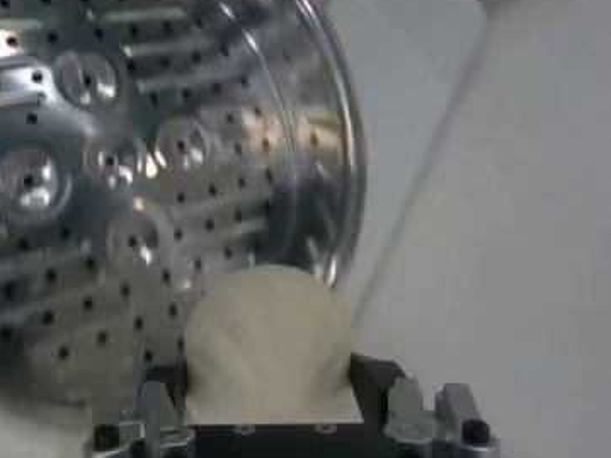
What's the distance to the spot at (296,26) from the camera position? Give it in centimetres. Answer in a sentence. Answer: The spot at (296,26) sits 37.1 cm from the camera.
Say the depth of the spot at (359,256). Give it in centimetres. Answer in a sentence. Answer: From the lens, the spot at (359,256) is about 65.4 cm away.
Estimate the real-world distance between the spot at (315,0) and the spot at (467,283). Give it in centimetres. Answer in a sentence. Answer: Going straight from the spot at (315,0) to the spot at (467,283) covers 34.0 cm.
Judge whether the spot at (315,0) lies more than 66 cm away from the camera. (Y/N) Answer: N.
